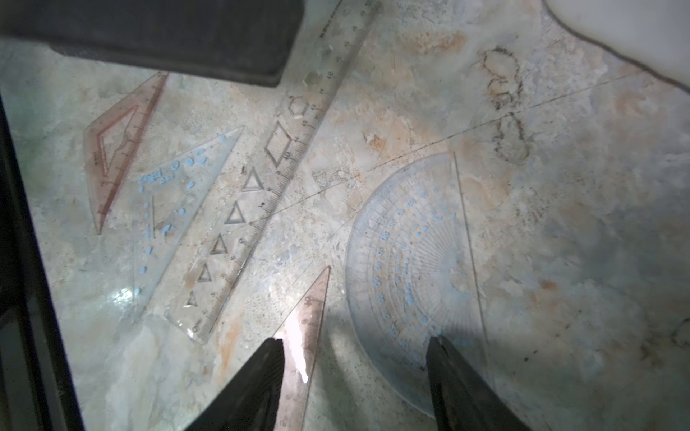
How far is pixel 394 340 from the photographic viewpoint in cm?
10.3

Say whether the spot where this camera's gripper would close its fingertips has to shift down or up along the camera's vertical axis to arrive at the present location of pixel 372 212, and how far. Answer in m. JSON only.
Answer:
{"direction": "up", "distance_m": 0.051}

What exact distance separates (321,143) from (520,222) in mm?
97

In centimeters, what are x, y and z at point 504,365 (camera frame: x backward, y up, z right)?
(-9.3, -5.5, 5.9)

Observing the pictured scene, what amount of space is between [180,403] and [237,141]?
0.440ft

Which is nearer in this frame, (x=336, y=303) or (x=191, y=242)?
(x=336, y=303)

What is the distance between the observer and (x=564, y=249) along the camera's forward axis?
0.310ft

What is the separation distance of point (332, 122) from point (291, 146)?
0.084ft

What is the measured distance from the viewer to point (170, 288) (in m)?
0.14

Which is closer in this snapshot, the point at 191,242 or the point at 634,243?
the point at 634,243

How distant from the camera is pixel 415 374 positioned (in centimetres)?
9.9

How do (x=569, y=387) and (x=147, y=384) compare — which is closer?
(x=569, y=387)

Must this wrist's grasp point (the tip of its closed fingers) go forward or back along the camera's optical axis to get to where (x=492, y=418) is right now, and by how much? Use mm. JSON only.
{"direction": "back", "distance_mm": 34}

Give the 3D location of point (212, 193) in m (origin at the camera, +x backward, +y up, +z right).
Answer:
(-0.144, 0.011, -0.083)

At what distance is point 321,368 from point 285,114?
0.407 ft

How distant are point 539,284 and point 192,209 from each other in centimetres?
17.9

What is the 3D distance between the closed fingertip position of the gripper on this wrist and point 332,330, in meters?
0.02

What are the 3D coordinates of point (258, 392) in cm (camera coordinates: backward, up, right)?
(-7.9, -5.5, -3.0)

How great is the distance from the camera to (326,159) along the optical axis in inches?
4.94

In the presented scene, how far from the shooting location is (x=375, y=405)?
0.10 m

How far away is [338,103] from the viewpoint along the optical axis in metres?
0.13

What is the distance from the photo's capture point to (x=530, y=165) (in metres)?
0.10

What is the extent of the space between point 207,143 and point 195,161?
13 mm

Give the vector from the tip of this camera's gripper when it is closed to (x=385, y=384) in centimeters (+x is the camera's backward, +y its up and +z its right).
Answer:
(-0.6, -1.7, 1.4)

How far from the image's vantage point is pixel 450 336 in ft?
0.32
